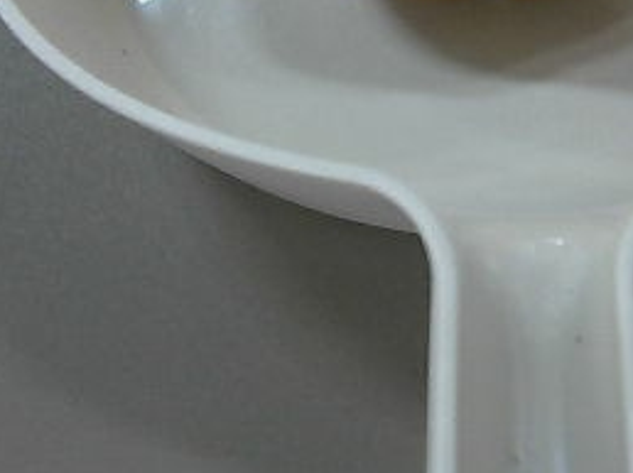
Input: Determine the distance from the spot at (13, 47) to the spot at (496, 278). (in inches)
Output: Best guess: 5.5 in.
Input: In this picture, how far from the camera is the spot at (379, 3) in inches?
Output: It's about 9.4 in away.
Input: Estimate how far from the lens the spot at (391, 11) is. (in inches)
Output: 9.4 in.
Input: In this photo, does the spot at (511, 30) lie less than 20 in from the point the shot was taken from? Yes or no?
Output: Yes.
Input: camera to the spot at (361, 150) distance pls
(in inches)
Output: Close to 9.1 in.
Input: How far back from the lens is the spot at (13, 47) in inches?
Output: Its depth is about 10.1 in.
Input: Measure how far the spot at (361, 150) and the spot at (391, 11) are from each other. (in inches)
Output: I'd say 1.3 in.
